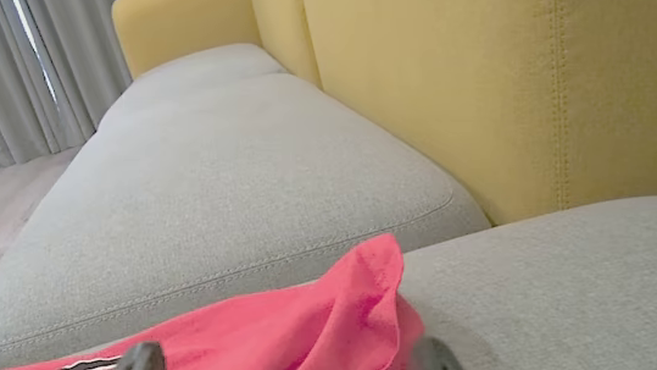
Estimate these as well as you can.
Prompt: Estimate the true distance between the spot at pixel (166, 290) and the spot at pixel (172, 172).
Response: ~0.269 meters.

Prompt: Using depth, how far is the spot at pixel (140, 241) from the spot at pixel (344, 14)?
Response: ~0.662 meters.

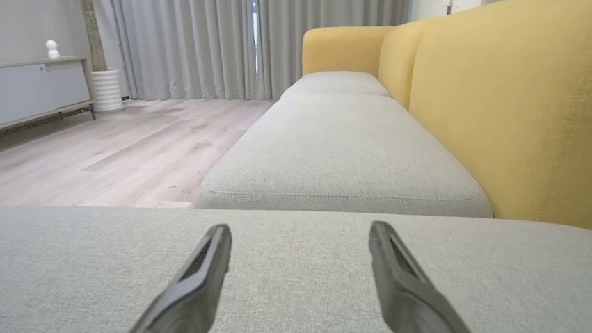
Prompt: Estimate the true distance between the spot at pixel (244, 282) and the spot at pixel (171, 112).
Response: ~3.076 meters.

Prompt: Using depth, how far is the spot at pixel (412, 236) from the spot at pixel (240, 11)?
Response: ~3.576 meters.

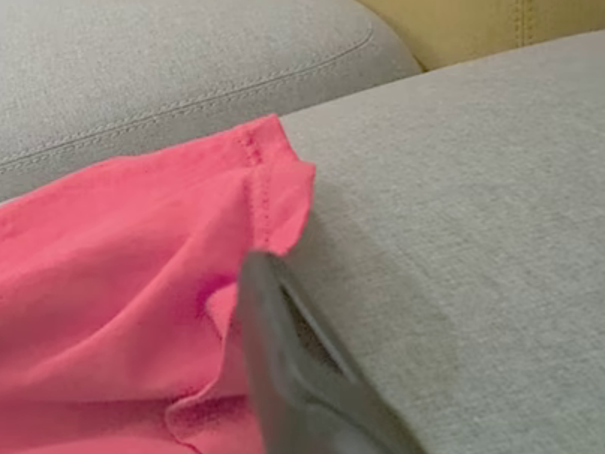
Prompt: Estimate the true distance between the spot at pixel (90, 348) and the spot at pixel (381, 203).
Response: ~0.142 meters.

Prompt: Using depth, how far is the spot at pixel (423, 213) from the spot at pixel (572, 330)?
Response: ~0.072 meters.

